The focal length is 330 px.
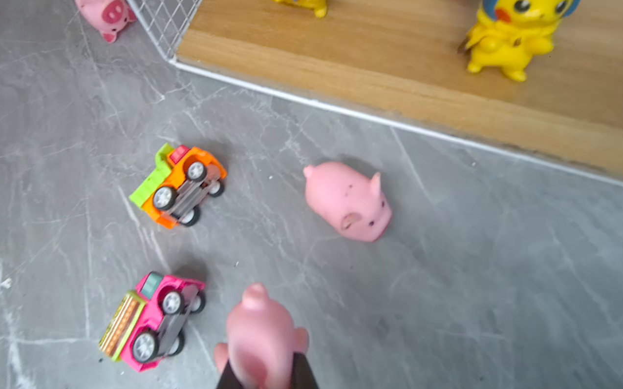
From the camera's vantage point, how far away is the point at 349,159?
0.663 feet

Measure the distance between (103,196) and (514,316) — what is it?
0.793 ft

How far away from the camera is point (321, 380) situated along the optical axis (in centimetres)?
17.1

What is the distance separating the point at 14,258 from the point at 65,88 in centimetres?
12.2

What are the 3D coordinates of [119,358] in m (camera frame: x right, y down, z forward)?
(-0.096, 0.076, 0.155)

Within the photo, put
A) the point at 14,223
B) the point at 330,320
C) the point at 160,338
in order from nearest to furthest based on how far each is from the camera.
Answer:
1. the point at 160,338
2. the point at 330,320
3. the point at 14,223

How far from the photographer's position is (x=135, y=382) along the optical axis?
0.565 feet

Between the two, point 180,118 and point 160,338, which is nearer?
point 160,338

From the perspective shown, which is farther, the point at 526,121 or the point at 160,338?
the point at 526,121

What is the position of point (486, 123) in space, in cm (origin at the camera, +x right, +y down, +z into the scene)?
(9.2, -3.6, 19.0)

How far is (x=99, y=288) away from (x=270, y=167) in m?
0.126

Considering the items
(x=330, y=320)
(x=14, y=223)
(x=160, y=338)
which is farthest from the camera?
(x=14, y=223)

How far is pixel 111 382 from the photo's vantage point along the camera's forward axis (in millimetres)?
173

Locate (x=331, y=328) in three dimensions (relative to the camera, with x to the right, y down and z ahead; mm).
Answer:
(9, 65, 177)

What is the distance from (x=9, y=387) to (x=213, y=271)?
135 millimetres

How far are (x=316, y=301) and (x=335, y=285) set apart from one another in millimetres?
13

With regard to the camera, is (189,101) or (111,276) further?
(189,101)

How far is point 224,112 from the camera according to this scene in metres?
0.215

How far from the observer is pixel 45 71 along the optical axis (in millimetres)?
235

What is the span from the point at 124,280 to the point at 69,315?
39 millimetres

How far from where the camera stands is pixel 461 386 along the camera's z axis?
16.9cm

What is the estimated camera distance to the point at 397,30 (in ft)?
0.688

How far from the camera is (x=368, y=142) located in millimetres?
205
